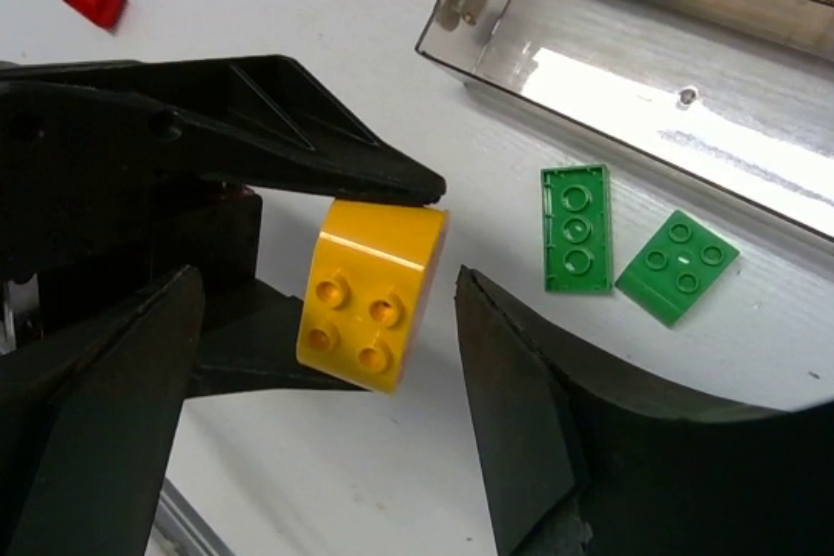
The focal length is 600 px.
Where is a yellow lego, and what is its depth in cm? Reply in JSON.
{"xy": [375, 260], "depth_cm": 16.4}
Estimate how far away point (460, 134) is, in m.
0.351
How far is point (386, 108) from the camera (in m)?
0.376
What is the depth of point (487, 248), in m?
0.338
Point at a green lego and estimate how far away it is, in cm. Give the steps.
Location: (685, 257)
Edge pixels: (642, 306), (708, 230)
Apparent size = √((708 - 642)² + (306 - 230)²) = 101 px
True size ≈ 4.6 cm
Depth = focal length × true size / apparent size = 600 × 4.6 / 101 = 27.3 cm
